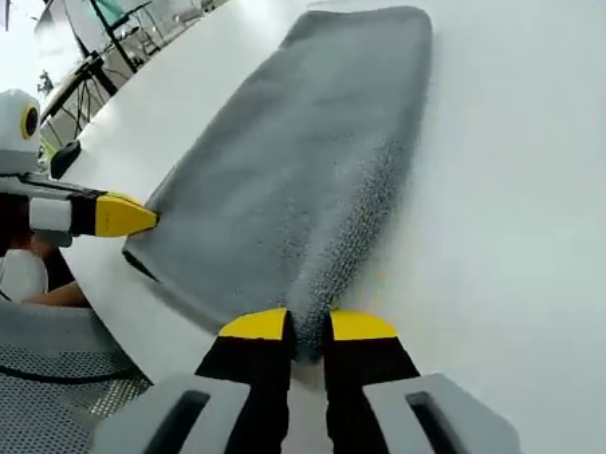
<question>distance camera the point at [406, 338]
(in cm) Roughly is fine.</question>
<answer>About 13 cm from the camera.</answer>
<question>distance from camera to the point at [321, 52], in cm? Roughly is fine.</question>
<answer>It's 25 cm away.</answer>
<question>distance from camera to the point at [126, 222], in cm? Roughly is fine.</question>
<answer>Maybe 18 cm.</answer>
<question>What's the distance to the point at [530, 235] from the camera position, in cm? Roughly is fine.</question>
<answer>Depth: 13 cm.</answer>
